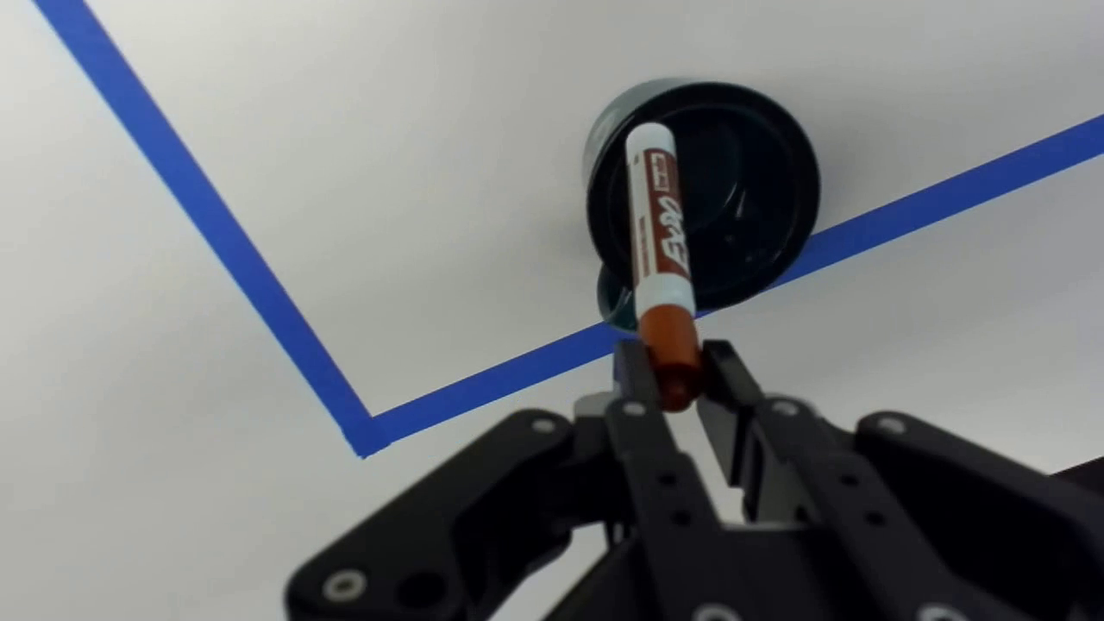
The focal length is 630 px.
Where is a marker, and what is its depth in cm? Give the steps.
Location: (660, 211)
Endpoints: (632, 269), (689, 264)
Span in pixels = sqrt((689 - 632)^2 + (269 - 264)^2) = 57 px
Physical span ≈ 1.8 cm
Distance = focal length * physical span / span in pixels = 630 * 1.8 / 57 = 19.9 cm
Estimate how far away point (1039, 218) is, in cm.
39.2
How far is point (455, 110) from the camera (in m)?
0.35
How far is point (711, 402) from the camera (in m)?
0.16
